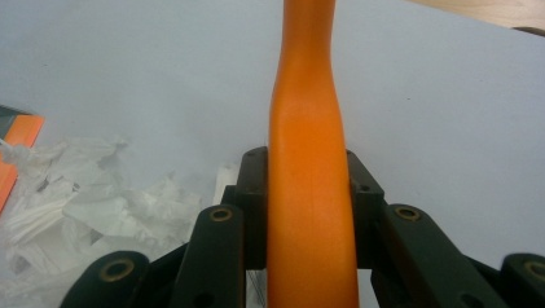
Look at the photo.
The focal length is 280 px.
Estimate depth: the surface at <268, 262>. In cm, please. 7.3 cm
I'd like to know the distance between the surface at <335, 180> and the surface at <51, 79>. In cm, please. 26.1 cm
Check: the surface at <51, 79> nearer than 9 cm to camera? no
